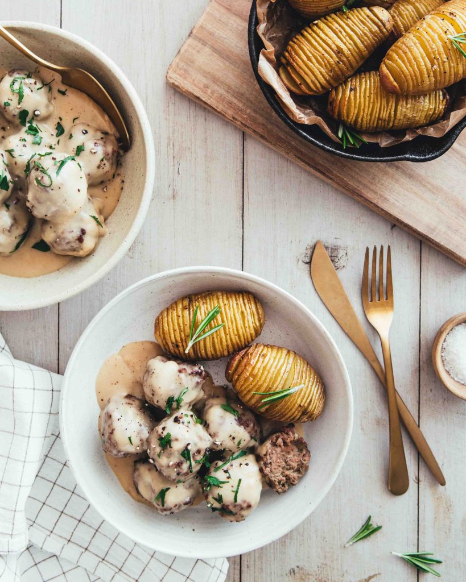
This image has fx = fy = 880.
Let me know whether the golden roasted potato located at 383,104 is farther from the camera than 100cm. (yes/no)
No.
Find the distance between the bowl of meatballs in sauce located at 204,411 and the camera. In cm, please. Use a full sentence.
The bowl of meatballs in sauce located at 204,411 sits 67.3cm from the camera.
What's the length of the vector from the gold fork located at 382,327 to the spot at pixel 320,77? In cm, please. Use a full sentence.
The segment joining the gold fork located at 382,327 and the spot at pixel 320,77 has a length of 21.2cm.
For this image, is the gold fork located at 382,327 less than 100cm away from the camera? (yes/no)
Yes.
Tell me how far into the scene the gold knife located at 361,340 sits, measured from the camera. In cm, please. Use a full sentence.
By my estimate, the gold knife located at 361,340 is 72.1cm from the camera.
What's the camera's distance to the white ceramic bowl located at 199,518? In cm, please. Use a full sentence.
The camera sees the white ceramic bowl located at 199,518 at a depth of 69.9cm.
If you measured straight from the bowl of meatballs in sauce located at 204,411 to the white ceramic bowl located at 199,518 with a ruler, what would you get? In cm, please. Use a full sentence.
Between the bowl of meatballs in sauce located at 204,411 and the white ceramic bowl located at 199,518, the distance is 9.2cm.
